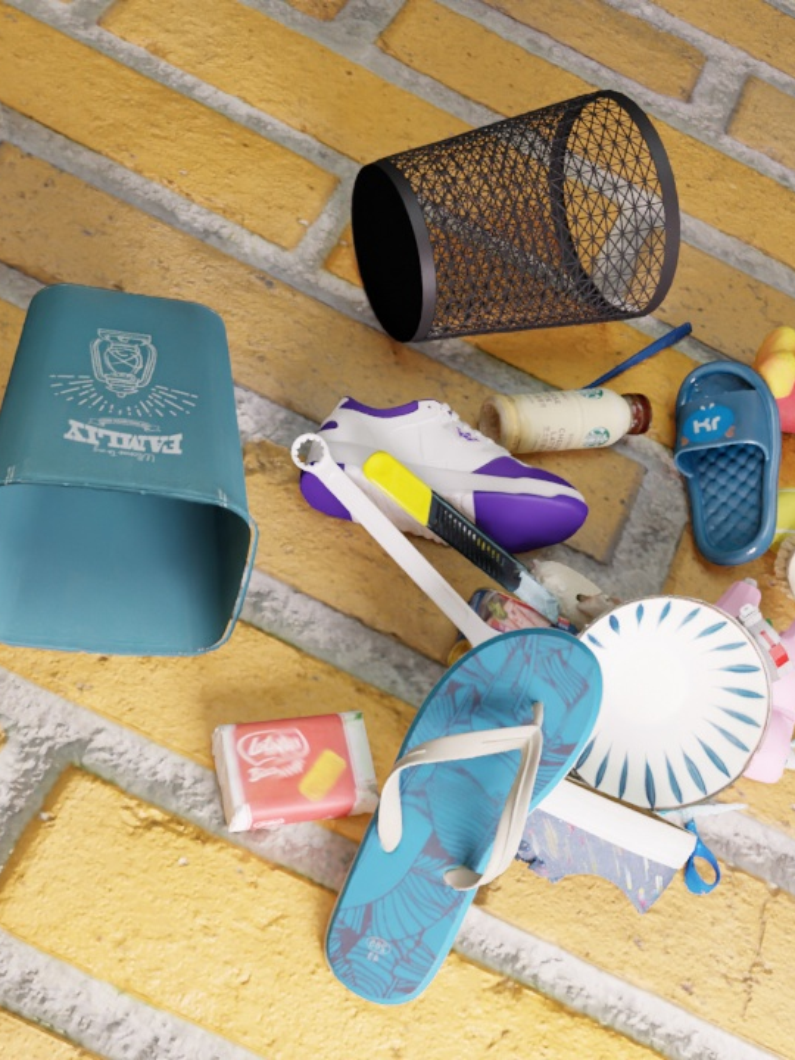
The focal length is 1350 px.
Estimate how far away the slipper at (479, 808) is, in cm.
94.9
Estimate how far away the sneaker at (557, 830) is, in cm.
102.2
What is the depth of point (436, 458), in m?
1.117
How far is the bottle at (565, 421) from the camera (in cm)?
125.0
